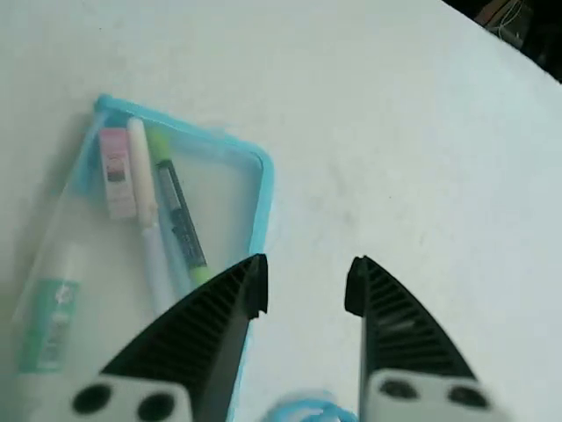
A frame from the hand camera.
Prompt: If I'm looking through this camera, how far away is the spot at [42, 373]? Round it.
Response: 0.21m

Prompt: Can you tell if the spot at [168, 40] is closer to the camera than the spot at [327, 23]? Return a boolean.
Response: True

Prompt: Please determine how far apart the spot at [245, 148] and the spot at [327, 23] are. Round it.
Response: 0.15m

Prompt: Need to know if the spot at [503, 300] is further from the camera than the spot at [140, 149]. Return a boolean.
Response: True

